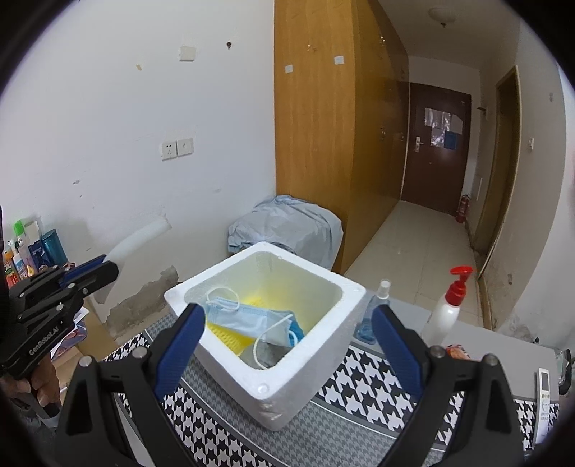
Operator: How far does the houndstooth tabletop @ [359, 388] sit from the surface at [311, 308]?
Robot: 0.16 meters.
Operator: How far does the blue mask @ [252, 318] sit from the surface at [374, 105]?
Robot: 1.64 meters.
Operator: How far does the surface at [341, 254] sit from the surface at [468, 164]?
Robot: 2.85 meters.
Operator: How far does the surface at [448, 240] sit from the surface at [335, 224]?
Robot: 1.83 meters.
Operator: Estimate depth: the blue mask @ [252, 318].
Robot: 0.29 meters.
Operator: What depth would a depth sensor at the camera report for the houndstooth tabletop @ [359, 388]?
Robot: 0.27 meters.
Operator: Compute the depth of the surface at [468, 164] in camera coordinates.
Robot: 2.36 meters.
